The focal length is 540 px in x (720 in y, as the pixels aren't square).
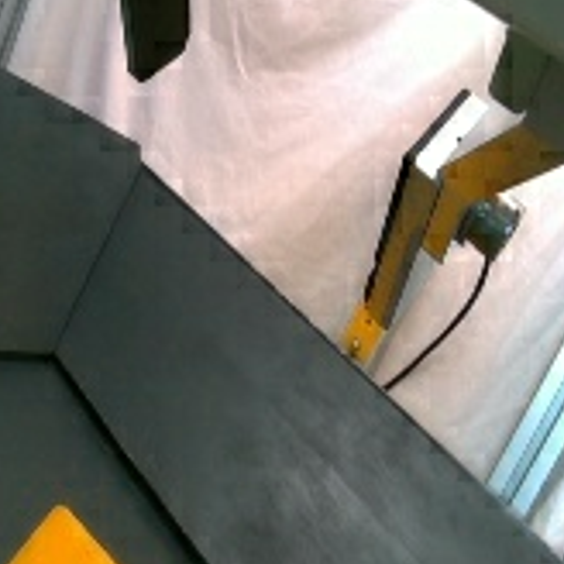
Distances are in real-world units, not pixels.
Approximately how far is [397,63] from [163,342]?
0.371 metres

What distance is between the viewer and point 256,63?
0.752 metres

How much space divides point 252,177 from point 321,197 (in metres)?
0.108

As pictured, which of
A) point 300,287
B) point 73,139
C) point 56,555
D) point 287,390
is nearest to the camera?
point 56,555

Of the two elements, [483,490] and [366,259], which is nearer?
[483,490]

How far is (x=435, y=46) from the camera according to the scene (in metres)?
0.634

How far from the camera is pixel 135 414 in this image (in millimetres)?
480

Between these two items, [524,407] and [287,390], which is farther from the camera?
[524,407]

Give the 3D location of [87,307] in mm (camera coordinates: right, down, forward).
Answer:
(-199, 20, 535)

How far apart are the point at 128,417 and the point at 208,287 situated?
13.3 cm

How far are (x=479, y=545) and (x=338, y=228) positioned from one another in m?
0.296

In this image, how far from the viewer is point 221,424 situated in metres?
0.482

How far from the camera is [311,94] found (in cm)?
71.0

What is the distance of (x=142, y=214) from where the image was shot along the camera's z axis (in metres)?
0.599

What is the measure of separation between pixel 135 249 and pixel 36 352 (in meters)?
0.137

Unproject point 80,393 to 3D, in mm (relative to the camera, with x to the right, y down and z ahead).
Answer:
(-191, 80, 496)

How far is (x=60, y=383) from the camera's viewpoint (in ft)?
1.622

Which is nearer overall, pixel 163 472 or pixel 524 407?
pixel 163 472

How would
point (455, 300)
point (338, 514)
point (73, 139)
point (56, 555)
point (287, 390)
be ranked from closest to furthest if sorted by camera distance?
point (56, 555), point (338, 514), point (287, 390), point (73, 139), point (455, 300)

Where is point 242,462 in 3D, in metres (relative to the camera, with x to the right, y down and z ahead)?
(-0.035, 0.117, 0.466)

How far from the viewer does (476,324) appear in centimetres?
58.2

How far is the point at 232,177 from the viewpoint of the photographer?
729 millimetres

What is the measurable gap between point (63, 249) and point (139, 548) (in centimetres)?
24.6
